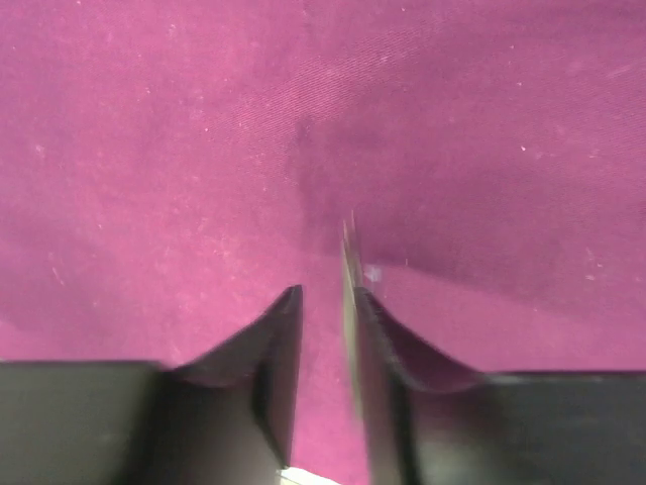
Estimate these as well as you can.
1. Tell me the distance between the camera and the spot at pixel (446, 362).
8 centimeters
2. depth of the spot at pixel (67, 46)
16 centimeters
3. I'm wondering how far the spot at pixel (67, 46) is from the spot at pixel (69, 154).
5 centimeters
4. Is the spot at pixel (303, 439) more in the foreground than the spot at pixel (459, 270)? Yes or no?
No
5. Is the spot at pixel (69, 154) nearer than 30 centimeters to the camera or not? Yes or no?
Yes
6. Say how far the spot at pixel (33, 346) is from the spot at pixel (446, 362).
38 centimeters
